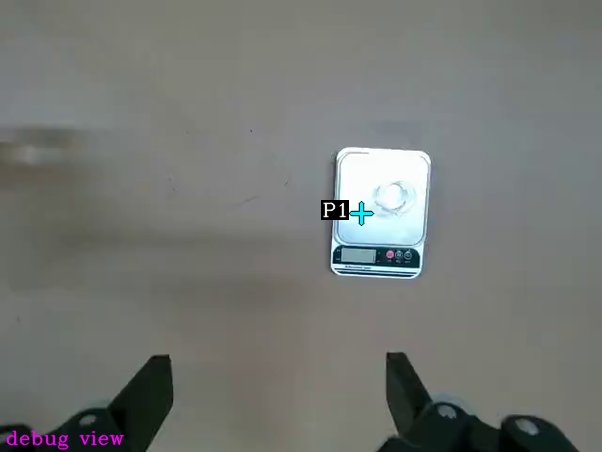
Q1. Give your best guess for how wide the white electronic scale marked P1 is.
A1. 5.8 inches

